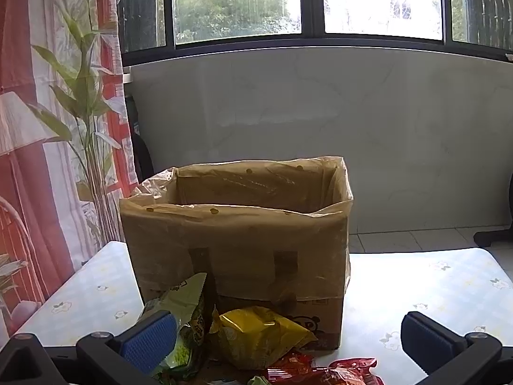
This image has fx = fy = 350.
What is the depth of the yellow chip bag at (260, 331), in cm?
41.3
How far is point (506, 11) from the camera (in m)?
1.51
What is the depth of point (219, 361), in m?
0.44
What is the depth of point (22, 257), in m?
0.57
